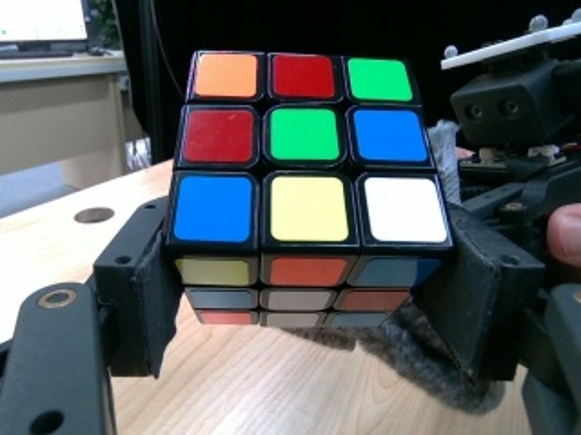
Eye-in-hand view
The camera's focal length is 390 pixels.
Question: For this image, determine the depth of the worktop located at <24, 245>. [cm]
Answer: 39.6 cm

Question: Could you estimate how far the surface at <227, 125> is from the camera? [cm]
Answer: 9.1 cm

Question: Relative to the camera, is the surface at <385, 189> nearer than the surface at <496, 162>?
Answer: yep

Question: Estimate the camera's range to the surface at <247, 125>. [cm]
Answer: 9.1 cm

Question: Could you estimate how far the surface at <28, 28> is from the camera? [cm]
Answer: 159.9 cm

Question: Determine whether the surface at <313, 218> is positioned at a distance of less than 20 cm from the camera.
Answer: yep

